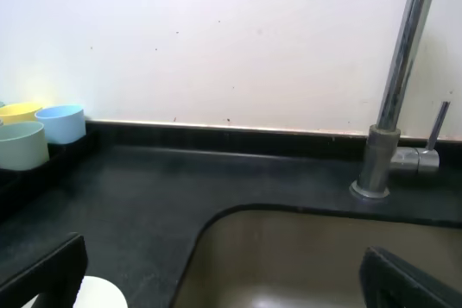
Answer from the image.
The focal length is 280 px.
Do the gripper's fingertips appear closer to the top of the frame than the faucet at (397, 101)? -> no
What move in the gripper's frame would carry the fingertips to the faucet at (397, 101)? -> right 202 mm; down 27 mm; forward 254 mm
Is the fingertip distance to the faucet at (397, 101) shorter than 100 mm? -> no
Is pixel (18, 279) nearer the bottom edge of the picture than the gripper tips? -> yes
